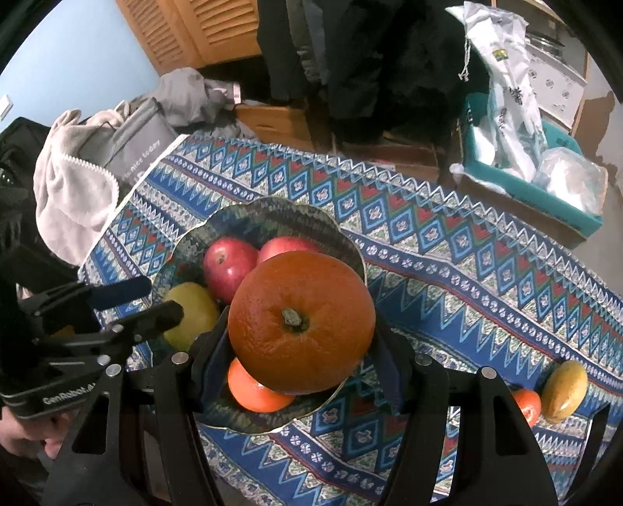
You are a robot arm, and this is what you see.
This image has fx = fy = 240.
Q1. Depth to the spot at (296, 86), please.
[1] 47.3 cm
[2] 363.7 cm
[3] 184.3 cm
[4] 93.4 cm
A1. 1

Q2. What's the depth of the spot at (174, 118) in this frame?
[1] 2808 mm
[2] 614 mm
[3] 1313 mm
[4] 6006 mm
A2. 2

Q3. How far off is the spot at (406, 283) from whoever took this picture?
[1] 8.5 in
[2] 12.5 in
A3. 1

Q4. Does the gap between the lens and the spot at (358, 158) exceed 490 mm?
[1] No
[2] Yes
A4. 2

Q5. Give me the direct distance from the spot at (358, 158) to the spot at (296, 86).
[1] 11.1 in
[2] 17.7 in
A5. 1

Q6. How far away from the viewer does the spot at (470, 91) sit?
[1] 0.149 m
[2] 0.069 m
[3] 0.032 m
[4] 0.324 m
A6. 4

